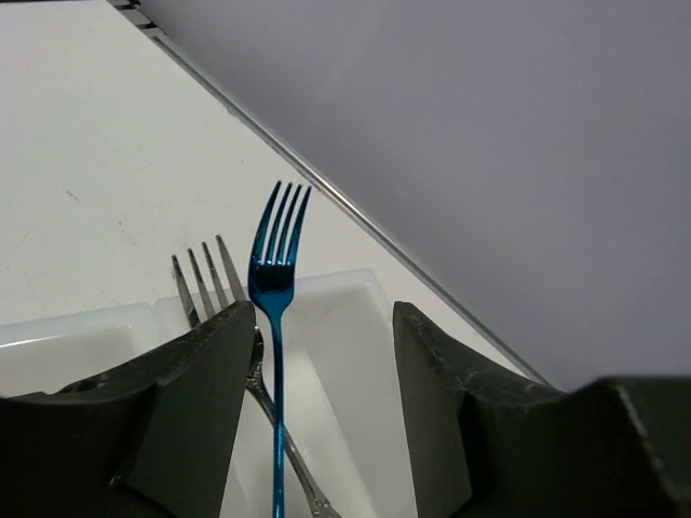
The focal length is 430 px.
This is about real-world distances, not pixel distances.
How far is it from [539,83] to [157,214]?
1.005 feet

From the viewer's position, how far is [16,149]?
260 millimetres

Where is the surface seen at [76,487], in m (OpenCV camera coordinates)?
(-0.035, 0.030, 0.056)

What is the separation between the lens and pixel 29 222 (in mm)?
239

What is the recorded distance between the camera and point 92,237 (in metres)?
0.253

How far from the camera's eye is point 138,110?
1.086 feet

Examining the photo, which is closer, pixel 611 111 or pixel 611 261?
pixel 611 111

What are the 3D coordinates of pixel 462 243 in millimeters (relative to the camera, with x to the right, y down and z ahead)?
(126, -20, 426)

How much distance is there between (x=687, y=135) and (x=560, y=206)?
9.8cm

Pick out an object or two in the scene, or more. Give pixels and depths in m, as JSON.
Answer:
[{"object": "silver fork", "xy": [201, 278], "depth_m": 0.270}, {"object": "tray", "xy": [346, 313], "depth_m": 0.231}, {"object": "blue fork", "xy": [274, 324], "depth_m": 0.191}]

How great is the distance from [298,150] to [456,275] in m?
0.209

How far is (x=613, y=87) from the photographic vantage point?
31.4cm

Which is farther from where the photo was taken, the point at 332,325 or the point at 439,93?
the point at 439,93

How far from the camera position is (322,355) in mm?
256

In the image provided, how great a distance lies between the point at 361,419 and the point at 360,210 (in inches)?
9.18

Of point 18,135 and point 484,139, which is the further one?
point 484,139

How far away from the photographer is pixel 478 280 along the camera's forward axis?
43.6 centimetres

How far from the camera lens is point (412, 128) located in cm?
39.5
